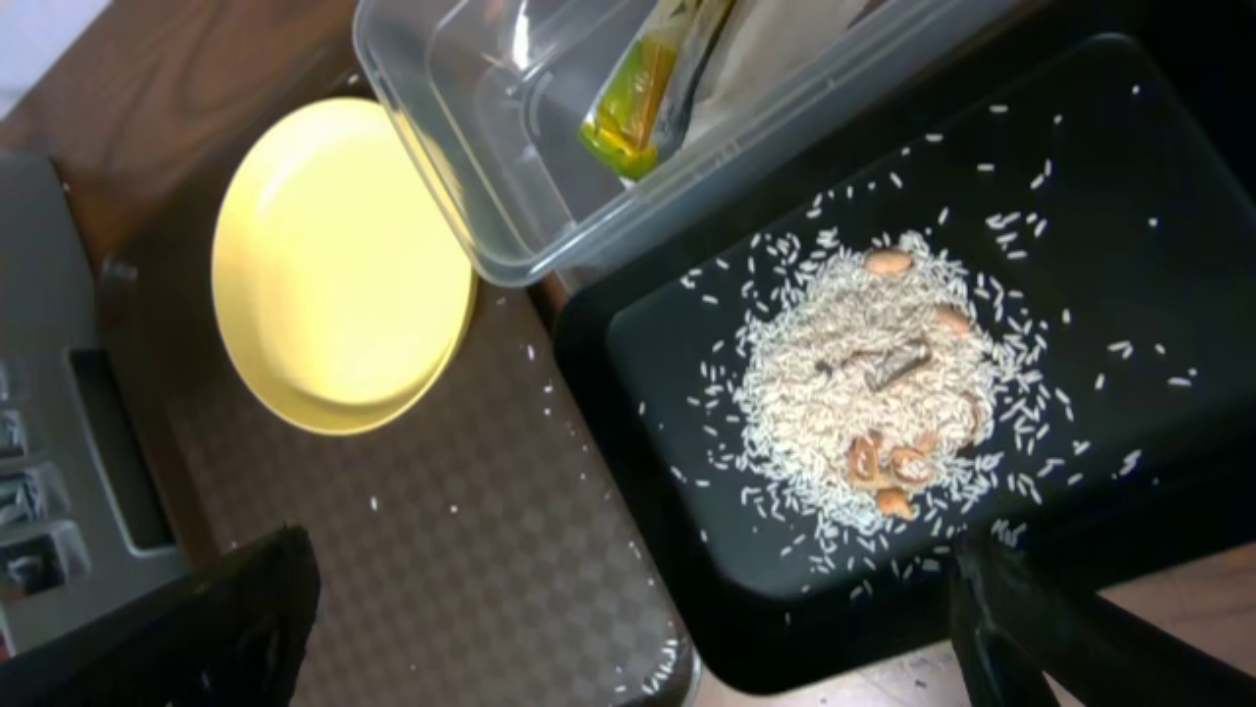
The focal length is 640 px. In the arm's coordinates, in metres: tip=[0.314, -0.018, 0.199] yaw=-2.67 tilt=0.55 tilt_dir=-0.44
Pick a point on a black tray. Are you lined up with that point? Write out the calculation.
Black tray: at (1152, 283)
Where the gripper would land: (784, 428)
Gap right in the image ≈ 0.136 m
Gap up in the image ≈ 0.061 m
Image right, in the arm's axes = (cos(yaw), sin(yaw)) = (cos(-2.67), sin(-2.67)) = (-0.891, -0.454)
Image up, in the arm's axes = (-sin(yaw), cos(yaw)) = (0.454, -0.891)
Move = gap right × image right + gap up × image up = 0.136 × (-0.891, -0.454) + 0.061 × (0.454, -0.891) = (-0.093, -0.116) m
New position = tip + move = (0.314, -0.018) + (-0.093, -0.116) = (0.221, -0.134) m
Length of the move = √((-0.093)² + (-0.116)²) = 0.149 m
Lined up (within 0.02 m)? 0.149 ≥ 0.02, so no
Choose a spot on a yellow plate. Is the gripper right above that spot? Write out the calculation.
Yellow plate: at (342, 268)
Where the gripper would land: (784, 428)
Gap right in the image ≈ -0.252 m
Gap up in the image ≈ 0.081 m
Image right, in the arm's axes = (cos(yaw), sin(yaw)) = (cos(-2.67), sin(-2.67)) = (-0.891, -0.454)
Image up, in the arm's axes = (-sin(yaw), cos(yaw)) = (0.454, -0.891)
Move = gap right × image right + gap up × image up = -0.252 × (-0.891, -0.454) + 0.081 × (0.454, -0.891) = (0.261, 0.042) m
New position = tip + move = (0.314, -0.018) + (0.261, 0.042) = (0.575, 0.024) m
Length of the move = √(0.261² + 0.042²) = 0.264 m
Lined up (within 0.02 m)? 0.264 ≥ 0.02, so no
